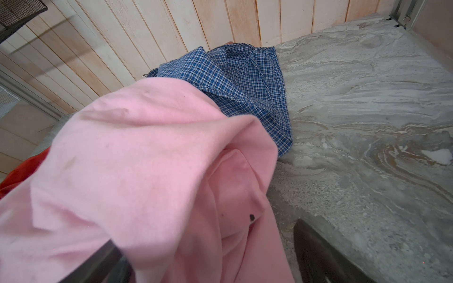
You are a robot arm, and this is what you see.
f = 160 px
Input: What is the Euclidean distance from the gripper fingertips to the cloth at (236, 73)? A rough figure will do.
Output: 28 cm.
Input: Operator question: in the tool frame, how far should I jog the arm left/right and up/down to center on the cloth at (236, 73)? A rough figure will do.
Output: Right 5 cm / up 6 cm.
